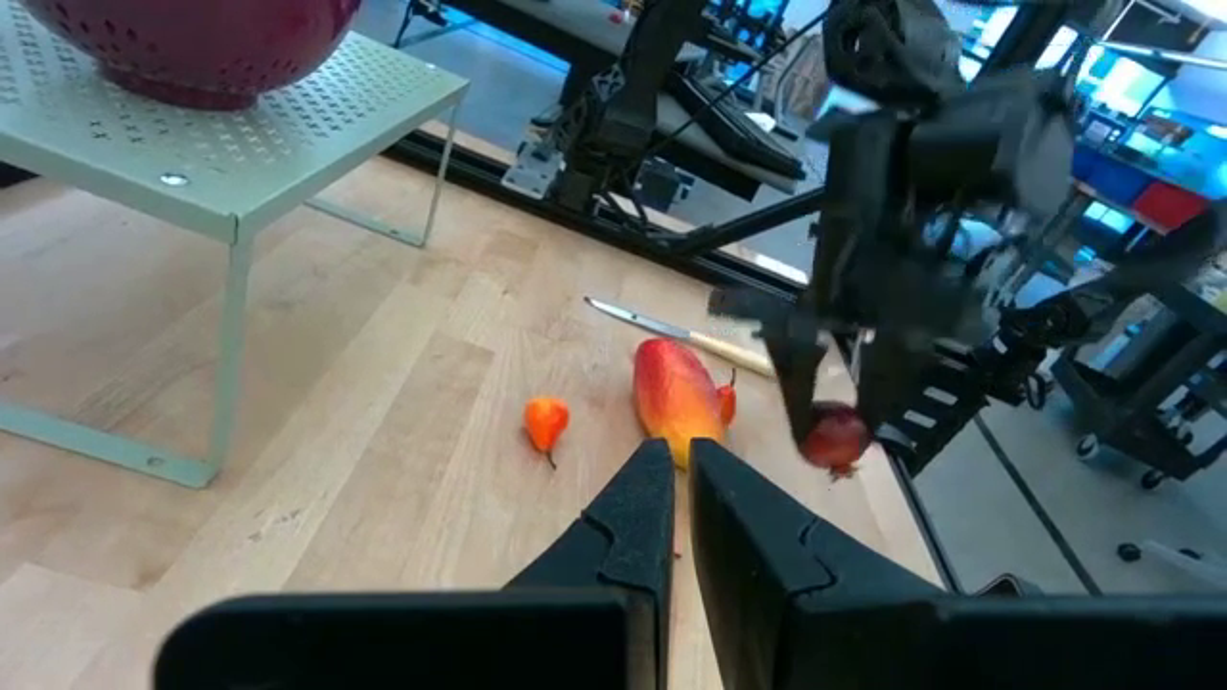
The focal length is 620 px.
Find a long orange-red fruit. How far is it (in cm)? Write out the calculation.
Position in the image: (675, 390)
Edge pixels: (641, 423), (706, 372)
Apparent size = √((706 − 641)² + (423 − 372)²) = 83 px
Real size ≈ 6.3 cm
Distance from the camera = focal length × real size / apparent size = 620 × 6.3 / 83 = 47.1 cm
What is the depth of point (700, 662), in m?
0.33
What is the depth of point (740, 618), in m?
0.07
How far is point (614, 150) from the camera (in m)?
0.68
